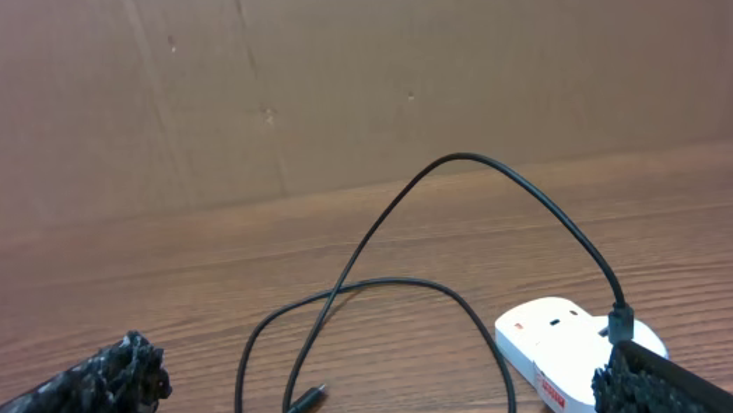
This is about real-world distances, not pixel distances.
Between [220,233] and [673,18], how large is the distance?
0.62 meters

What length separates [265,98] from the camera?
60.3cm

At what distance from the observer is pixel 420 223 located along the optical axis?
518 millimetres

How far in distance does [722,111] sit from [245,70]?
0.62 metres

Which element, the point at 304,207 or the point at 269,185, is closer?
the point at 304,207

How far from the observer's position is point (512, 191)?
54.9 centimetres

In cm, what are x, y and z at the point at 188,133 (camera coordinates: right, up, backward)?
(-24.4, 10.0, -63.1)

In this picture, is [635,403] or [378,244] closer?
[635,403]

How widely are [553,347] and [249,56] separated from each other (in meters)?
0.49

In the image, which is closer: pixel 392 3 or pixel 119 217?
pixel 392 3

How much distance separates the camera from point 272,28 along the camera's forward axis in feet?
1.85

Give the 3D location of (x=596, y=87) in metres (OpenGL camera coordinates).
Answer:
(0.296, 0.153, -0.564)

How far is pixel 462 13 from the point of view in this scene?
1.767ft

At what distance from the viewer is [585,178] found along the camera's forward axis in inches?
21.46

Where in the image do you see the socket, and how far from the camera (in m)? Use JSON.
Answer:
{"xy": [558, 352], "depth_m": 0.251}

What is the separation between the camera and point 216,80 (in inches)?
23.51

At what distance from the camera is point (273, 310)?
425 millimetres

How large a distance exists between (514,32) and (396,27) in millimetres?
145
